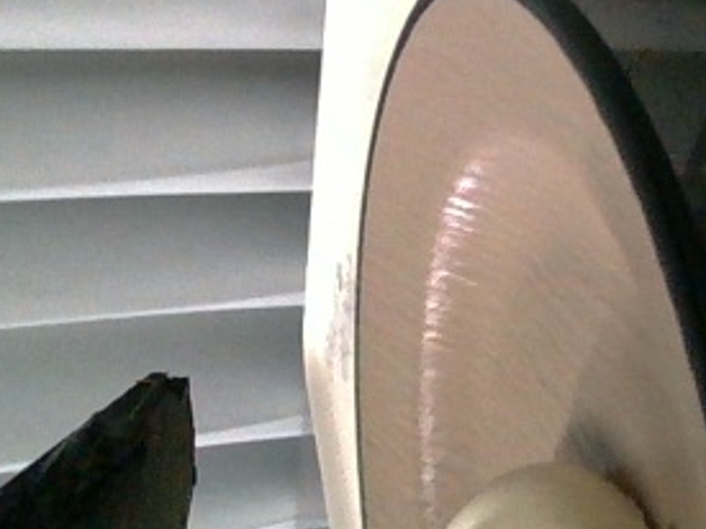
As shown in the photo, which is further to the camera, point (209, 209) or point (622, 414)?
point (209, 209)

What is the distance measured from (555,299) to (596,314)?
0.02 metres

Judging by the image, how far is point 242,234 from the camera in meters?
0.76

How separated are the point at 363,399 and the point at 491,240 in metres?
0.08

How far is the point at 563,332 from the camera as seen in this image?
21.4 cm

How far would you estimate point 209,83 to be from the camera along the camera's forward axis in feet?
2.17

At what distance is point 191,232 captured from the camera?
0.75 m

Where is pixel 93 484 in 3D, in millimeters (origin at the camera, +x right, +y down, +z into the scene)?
(-20, 17, 87)

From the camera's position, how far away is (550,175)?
0.19 metres

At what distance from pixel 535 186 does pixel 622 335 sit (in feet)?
0.11

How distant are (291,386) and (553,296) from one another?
681 millimetres

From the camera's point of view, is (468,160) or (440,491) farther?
(440,491)

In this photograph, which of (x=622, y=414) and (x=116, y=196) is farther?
(x=116, y=196)

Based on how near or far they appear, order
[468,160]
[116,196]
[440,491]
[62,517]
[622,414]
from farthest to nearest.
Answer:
[116,196]
[440,491]
[468,160]
[622,414]
[62,517]

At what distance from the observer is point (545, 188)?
0.20 m

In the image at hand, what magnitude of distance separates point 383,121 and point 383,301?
5.8cm

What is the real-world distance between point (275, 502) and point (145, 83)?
47.3cm

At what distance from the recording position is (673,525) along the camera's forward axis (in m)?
0.16

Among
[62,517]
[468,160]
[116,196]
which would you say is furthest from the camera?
[116,196]

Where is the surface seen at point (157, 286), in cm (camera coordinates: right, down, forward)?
(-13.7, 1.4, 76.3)

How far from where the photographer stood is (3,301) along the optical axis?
0.75 meters

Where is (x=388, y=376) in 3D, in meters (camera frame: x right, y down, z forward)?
(0.010, 0.030, 0.284)

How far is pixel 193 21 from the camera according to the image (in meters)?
0.59
